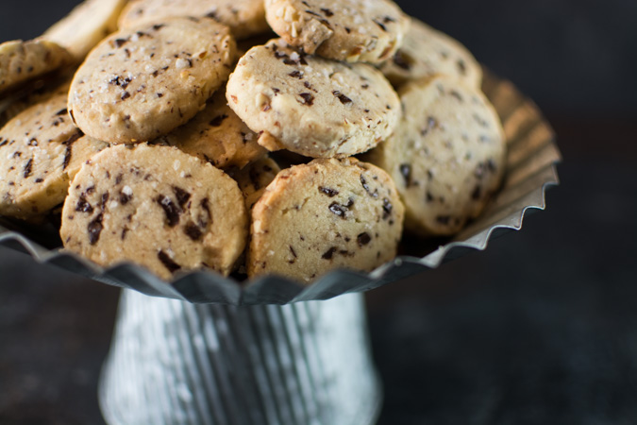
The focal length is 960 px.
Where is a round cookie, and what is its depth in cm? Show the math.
Pixel: (155, 212)
Edge pixels: (66, 200), (245, 223)
Size in pixels = √((245 - 66)² + (223 - 200)²) = 180 px
Physical size ≈ 5.4 cm
Distance = focal length · physical size / size in pixels = 960 · 5.4 / 180 = 28.8 cm
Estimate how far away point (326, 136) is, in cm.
27.8
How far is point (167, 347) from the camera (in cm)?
36.2
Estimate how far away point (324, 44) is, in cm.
30.0
